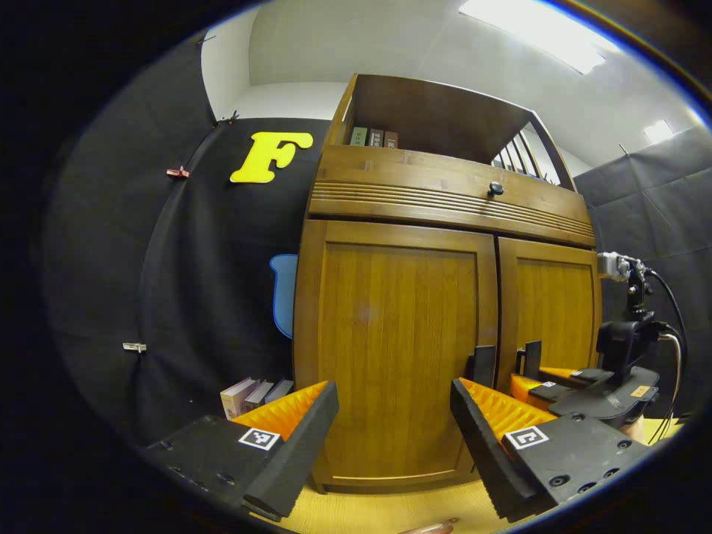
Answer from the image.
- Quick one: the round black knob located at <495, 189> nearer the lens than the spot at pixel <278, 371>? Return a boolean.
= True
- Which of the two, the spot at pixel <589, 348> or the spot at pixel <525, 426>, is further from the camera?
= spot at pixel <589, 348>
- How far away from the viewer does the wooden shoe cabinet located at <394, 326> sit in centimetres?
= 29.7
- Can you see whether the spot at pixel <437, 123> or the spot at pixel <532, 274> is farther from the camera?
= spot at pixel <437, 123>
